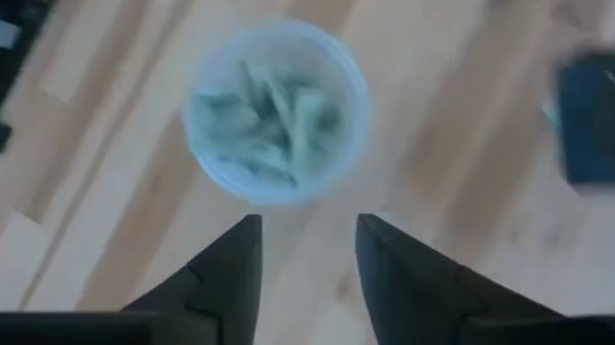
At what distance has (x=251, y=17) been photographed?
325mm

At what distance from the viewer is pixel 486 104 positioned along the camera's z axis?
1.037ft

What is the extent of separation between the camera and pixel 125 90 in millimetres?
327

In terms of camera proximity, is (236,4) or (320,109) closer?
(320,109)

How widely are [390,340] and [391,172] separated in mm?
237

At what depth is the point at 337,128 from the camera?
0.255 meters

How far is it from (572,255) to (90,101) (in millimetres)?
388

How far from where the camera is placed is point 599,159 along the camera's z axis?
15.8 cm

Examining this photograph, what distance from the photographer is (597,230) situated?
0.310m

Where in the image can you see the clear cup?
(272,110)

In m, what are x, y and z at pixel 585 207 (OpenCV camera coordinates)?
(0.197, 0.025, 0.311)

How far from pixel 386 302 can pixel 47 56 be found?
0.364m

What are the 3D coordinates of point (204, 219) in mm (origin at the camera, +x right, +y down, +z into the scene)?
(-82, 37, 321)

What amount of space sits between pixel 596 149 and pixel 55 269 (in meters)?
0.366

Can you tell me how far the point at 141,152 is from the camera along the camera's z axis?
0.324m

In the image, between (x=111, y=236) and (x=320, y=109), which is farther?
(x=111, y=236)

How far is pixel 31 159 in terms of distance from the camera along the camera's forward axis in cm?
32.7
